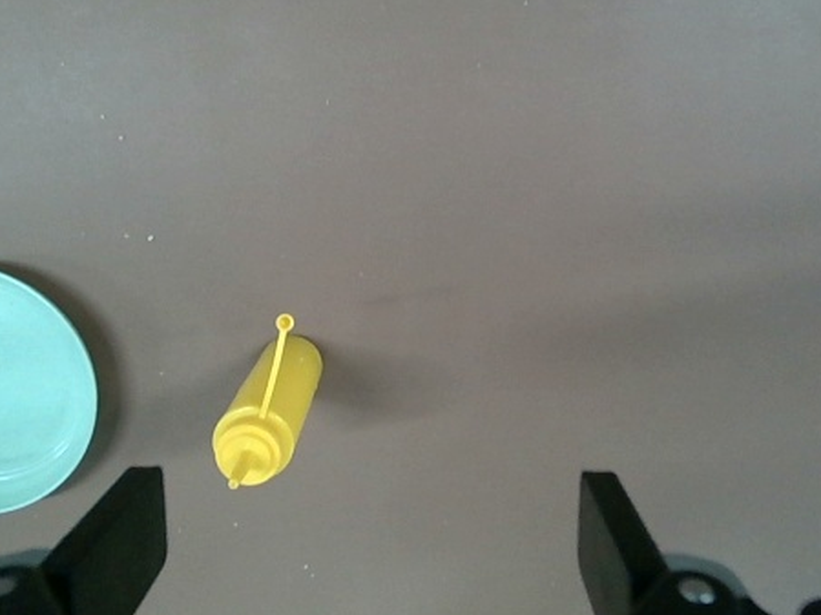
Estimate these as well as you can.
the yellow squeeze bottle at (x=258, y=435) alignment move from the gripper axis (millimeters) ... left: 82; down: 83
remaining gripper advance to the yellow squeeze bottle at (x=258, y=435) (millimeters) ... 227
